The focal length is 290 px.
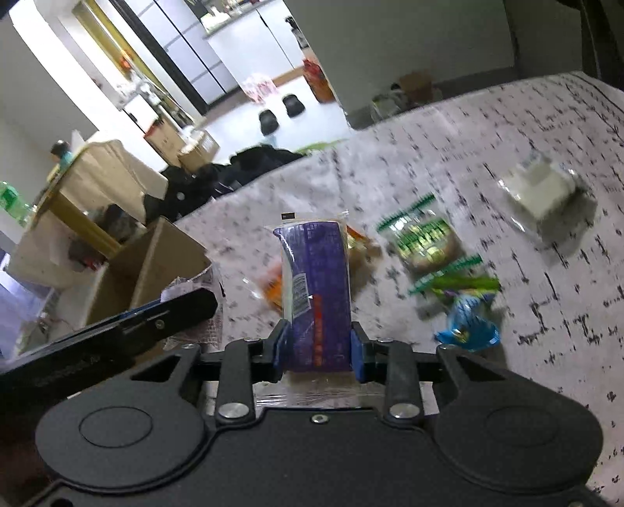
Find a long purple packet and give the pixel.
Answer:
(318, 273)

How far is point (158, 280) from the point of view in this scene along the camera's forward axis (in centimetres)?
27.3

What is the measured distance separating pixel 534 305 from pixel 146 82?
3.31m

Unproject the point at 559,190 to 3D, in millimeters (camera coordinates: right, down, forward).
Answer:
(197, -55, 176)

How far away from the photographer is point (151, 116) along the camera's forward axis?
2218 mm

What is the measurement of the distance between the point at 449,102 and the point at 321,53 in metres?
0.95

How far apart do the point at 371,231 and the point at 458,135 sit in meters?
0.16

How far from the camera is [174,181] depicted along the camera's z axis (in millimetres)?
1285

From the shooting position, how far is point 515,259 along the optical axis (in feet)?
0.64

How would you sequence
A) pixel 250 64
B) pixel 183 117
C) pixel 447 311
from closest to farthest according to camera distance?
pixel 447 311 < pixel 250 64 < pixel 183 117

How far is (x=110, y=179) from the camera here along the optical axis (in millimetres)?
964

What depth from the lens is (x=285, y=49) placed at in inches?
75.30

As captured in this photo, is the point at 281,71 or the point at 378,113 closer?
the point at 378,113

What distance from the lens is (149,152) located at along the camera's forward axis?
151.3cm

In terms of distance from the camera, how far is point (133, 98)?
2035mm

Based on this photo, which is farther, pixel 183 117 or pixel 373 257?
pixel 183 117

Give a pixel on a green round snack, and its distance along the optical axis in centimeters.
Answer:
(427,240), 22.4 centimeters

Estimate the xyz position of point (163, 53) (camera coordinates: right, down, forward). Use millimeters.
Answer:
(-1610, -2088, 2120)

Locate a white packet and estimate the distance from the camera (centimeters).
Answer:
(542,191), 18.6 centimeters

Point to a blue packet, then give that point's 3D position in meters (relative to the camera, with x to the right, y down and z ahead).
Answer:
(468, 324), at (0.096, 0.043, 0.168)

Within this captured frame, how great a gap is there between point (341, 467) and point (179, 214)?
1.51m
